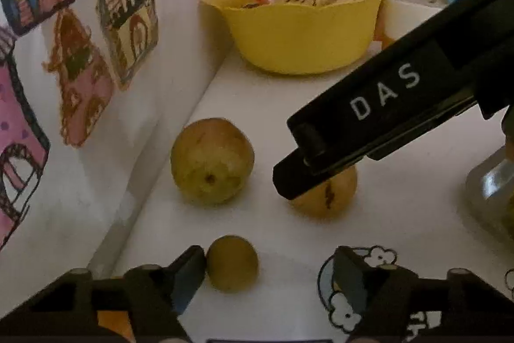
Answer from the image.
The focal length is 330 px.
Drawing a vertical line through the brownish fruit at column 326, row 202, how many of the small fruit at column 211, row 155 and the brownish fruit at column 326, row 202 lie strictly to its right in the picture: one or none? none
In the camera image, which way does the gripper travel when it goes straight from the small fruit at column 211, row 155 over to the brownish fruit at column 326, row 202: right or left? right
